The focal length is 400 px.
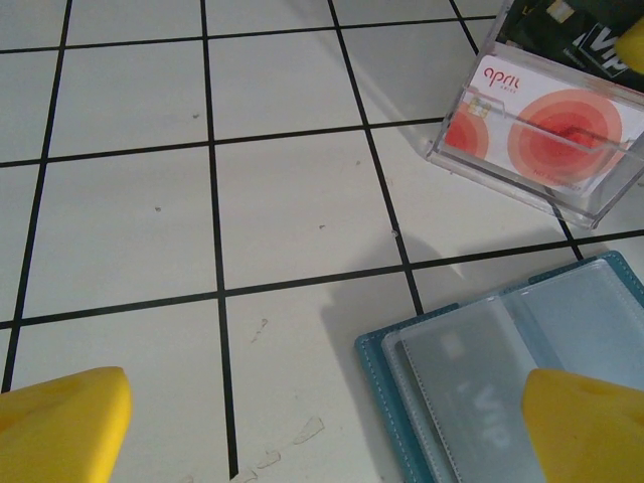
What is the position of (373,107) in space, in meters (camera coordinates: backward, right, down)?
(-0.268, 0.036, -0.092)

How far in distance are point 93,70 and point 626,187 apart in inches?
13.52

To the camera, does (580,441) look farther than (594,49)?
No

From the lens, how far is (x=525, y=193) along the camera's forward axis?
0.241m

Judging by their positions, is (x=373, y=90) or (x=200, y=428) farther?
(x=373, y=90)

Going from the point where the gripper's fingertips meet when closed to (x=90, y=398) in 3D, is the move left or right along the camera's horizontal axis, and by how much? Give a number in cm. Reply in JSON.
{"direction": "left", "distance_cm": 4.8}

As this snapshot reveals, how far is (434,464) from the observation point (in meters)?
0.172

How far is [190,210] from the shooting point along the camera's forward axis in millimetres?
226

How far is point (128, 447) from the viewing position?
0.172m

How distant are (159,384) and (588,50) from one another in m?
0.285

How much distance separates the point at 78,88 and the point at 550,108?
0.961 feet

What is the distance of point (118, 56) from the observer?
278 mm

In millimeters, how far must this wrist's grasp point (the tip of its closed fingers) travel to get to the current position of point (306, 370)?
101

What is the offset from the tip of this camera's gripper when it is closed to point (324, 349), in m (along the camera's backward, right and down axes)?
(-0.101, 0.001, 0.018)

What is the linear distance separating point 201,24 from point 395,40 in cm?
14.7

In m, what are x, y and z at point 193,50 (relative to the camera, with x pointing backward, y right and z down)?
(-0.284, -0.091, -0.139)

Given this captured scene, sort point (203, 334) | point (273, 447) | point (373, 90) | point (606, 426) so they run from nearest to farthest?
point (606, 426) < point (273, 447) < point (203, 334) < point (373, 90)

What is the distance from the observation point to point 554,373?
8.5 cm

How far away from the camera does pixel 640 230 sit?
234 mm

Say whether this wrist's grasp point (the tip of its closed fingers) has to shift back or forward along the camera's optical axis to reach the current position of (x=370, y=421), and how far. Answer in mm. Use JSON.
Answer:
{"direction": "forward", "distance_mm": 88}

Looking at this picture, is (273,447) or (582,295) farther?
(582,295)

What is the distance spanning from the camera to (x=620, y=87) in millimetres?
207

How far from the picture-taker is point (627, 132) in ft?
0.683

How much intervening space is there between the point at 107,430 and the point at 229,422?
10.2cm

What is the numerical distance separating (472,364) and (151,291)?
0.164 metres

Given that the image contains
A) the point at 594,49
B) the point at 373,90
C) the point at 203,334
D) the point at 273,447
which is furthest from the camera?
the point at 373,90

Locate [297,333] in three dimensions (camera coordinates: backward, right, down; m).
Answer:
(-0.198, -0.011, 0.045)
